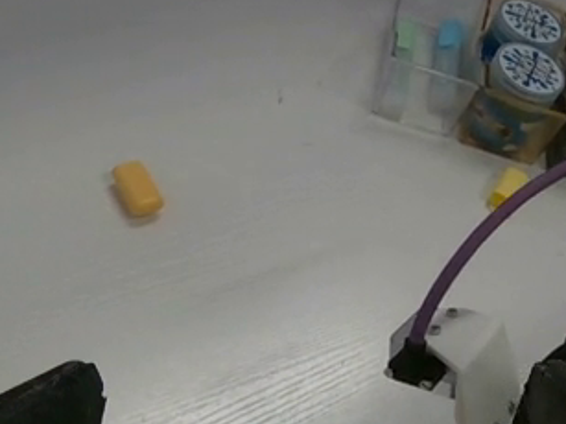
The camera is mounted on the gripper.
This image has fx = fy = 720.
more distant: the spot at <222, 21> or the spot at <236, 351>: spot at <222, 21>
depth reading for the spot at <402, 190> (centimetres): 58.1
the spot at <395, 87> depth from viewpoint (centimetres): 61.1
depth reading for the spot at <231, 338> (centimetres): 46.6
camera depth of the spot at <13, 69> (centimetres): 57.2
